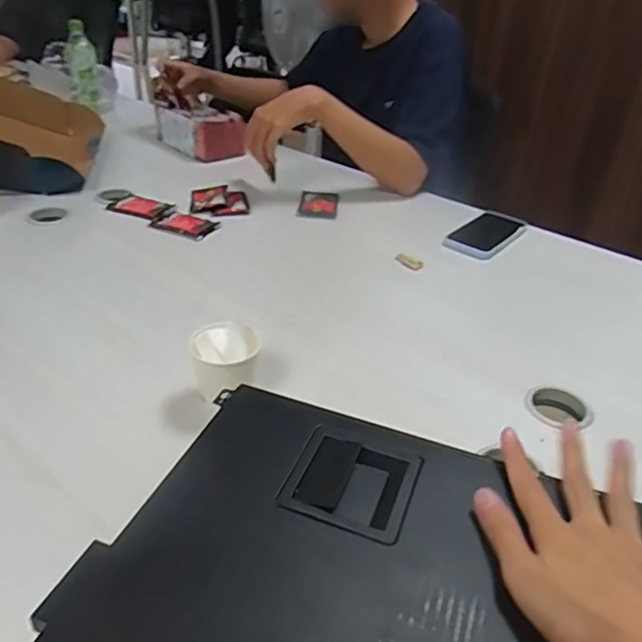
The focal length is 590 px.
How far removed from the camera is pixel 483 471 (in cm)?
42.5

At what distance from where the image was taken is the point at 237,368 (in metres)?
0.558

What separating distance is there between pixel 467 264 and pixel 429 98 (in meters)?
0.386

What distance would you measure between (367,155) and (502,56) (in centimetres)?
98.5

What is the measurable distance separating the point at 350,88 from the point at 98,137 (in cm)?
55.2

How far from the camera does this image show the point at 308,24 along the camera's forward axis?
7.006 ft

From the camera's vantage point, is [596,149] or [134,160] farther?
[596,149]

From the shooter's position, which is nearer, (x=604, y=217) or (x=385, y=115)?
(x=385, y=115)

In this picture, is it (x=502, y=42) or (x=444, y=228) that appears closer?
(x=444, y=228)

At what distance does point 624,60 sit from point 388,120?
2.647 feet

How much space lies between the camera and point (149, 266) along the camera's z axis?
0.926 m

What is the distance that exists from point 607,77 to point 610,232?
42.5 cm

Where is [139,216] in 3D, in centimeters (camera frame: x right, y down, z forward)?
(-29.4, -16.9, 96.1)

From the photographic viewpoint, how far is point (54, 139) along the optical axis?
1243 mm

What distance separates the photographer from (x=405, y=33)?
1.182 meters

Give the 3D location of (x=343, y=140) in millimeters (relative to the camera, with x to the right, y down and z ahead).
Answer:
(37, -297, 978)

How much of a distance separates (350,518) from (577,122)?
1.640 m

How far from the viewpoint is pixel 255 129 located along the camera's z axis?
981 mm

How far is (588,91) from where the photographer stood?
165.5cm

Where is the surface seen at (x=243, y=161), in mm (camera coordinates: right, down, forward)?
(-161, -330, 1227)

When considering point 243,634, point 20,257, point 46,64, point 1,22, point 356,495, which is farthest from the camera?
point 1,22

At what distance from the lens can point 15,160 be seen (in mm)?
1011

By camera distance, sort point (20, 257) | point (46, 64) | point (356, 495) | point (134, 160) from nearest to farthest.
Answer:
point (356, 495)
point (20, 257)
point (134, 160)
point (46, 64)
